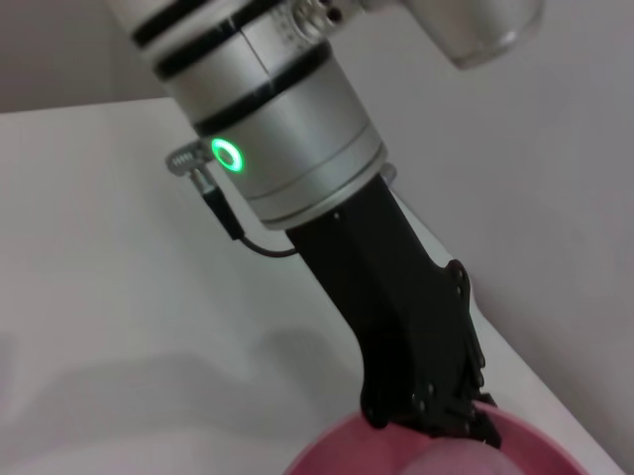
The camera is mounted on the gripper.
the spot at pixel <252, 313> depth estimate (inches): 19.5
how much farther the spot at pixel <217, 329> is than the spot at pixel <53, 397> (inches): 2.7
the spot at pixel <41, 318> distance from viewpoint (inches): 18.0
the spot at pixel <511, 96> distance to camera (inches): 18.8
